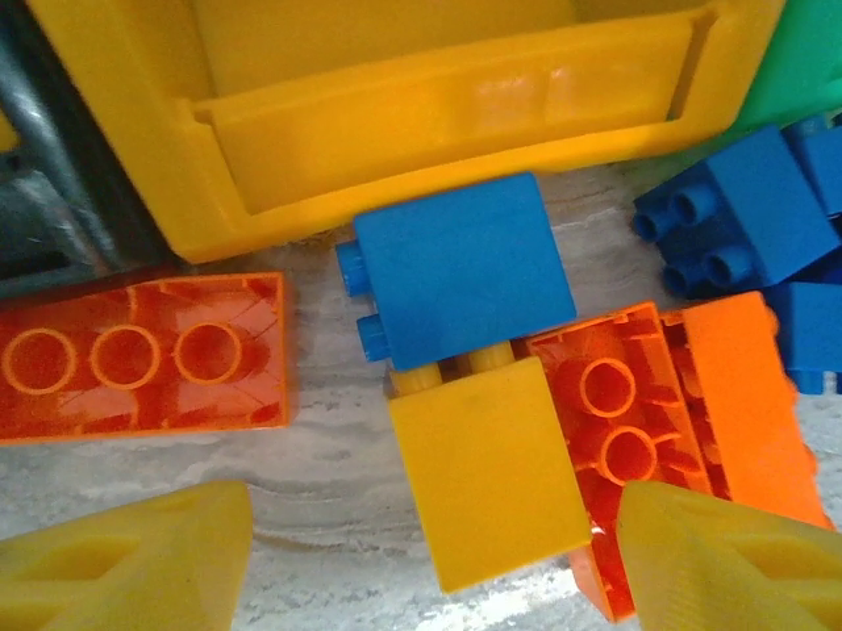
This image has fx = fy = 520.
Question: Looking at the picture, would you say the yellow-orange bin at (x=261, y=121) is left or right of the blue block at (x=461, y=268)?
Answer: Left.

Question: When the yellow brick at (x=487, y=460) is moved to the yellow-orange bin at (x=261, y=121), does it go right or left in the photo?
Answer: Left.

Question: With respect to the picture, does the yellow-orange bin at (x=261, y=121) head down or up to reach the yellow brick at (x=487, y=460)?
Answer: Down.

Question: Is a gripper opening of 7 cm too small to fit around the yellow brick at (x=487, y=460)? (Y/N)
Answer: N.

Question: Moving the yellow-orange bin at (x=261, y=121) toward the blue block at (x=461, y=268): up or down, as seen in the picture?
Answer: Down.

